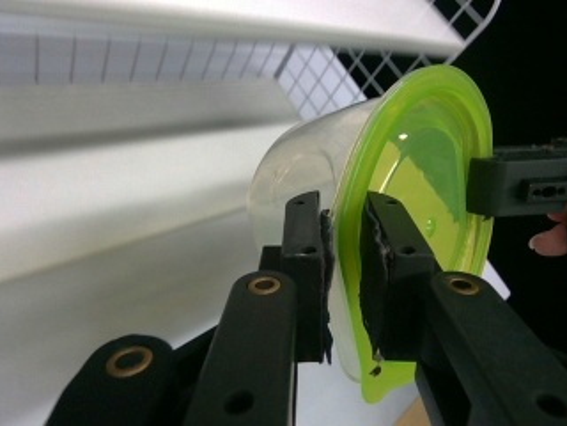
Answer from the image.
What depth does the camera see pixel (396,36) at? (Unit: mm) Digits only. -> 249
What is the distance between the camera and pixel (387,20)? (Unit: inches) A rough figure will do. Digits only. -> 10
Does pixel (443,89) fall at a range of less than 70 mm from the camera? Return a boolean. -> false
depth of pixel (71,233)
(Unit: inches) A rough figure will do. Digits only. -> 11
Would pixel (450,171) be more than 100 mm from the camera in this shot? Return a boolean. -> true
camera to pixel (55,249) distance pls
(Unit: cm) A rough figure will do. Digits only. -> 26
